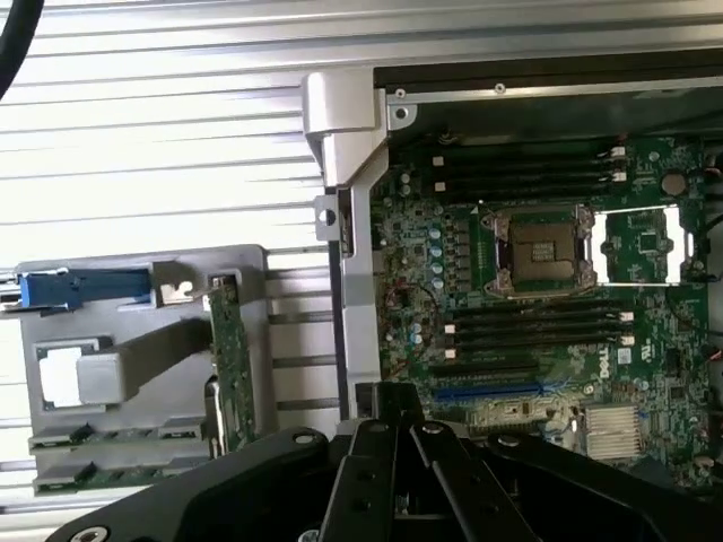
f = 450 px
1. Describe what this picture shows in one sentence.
A black robot gripper is over an open computer case with a green Dell motherboard, beside a grey tray of computer parts on a ribbed metal surface.
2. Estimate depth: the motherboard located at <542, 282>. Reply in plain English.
The motherboard located at <542, 282> appears at a camera distance of 37.3cm.
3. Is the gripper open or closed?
It looks closed
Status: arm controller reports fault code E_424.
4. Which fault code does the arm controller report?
E_424
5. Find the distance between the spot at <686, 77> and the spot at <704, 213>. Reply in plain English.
The estimated distance from the spot at <704, 213> to the spot at <686, 77> is 20.3cm.
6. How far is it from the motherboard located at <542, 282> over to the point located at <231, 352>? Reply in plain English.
The direct distance between the motherboard located at <542, 282> and the point located at <231, 352> works out to 25.9cm.
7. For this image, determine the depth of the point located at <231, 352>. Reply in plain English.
The point located at <231, 352> appears at a camera distance of 33.6cm.
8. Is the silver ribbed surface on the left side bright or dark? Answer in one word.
Bright
